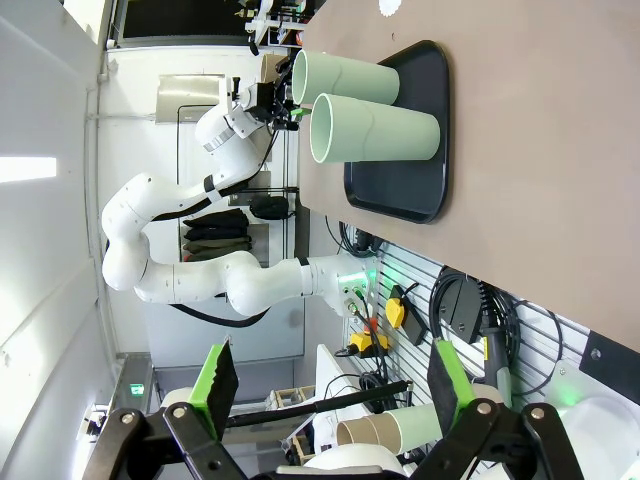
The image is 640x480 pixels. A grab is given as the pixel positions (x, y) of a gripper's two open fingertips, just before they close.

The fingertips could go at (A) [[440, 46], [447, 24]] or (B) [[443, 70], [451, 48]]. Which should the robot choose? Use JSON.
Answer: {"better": "B", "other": "finger_hits_object"}

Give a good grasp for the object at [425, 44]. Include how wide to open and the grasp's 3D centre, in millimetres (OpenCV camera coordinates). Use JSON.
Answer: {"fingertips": [[418, 34], [420, 66]], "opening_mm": 52, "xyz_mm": [145, -293, 466]}

